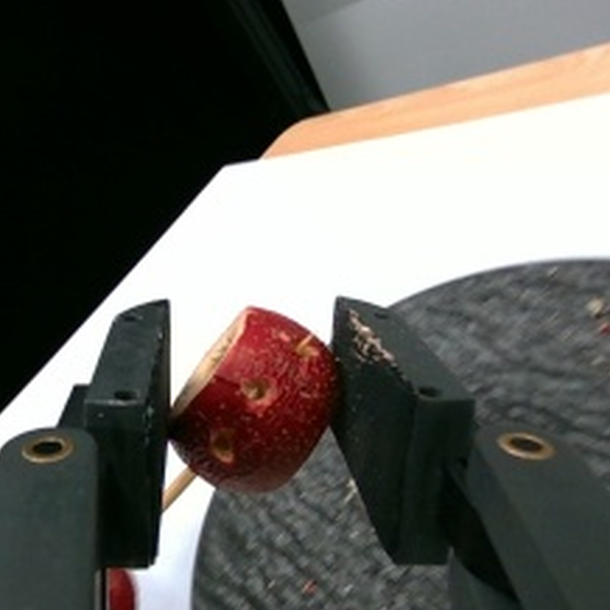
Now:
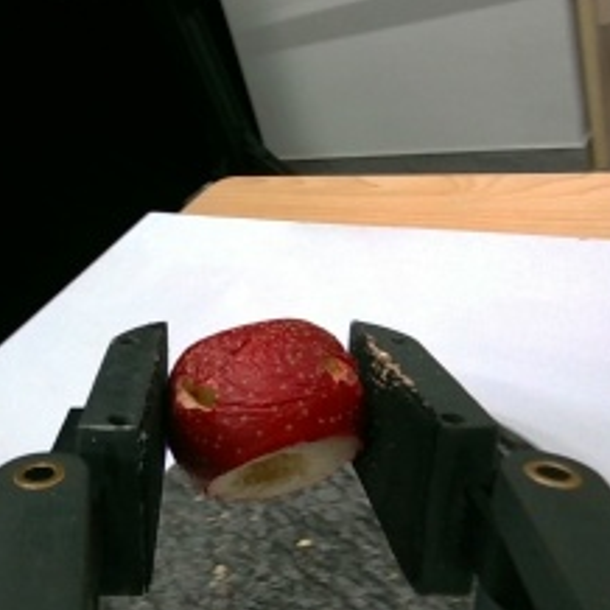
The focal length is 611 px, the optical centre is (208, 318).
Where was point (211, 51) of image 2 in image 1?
[263, 19]
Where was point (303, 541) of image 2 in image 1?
hidden
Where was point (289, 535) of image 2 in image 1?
hidden
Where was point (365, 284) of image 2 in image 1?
[474, 179]
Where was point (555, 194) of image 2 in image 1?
out of view
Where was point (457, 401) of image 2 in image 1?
on the gripper
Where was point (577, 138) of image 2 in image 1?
out of view
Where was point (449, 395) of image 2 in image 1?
on the gripper
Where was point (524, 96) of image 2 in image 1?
out of view
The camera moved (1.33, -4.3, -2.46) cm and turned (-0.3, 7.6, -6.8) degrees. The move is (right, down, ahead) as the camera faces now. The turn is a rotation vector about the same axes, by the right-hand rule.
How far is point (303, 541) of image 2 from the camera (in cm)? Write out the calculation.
In image 1: hidden, so can't triangulate
Depth by eye ≈ 25.3 cm
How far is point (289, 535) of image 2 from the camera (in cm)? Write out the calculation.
In image 1: hidden, so can't triangulate
Depth by eye ≈ 25.8 cm
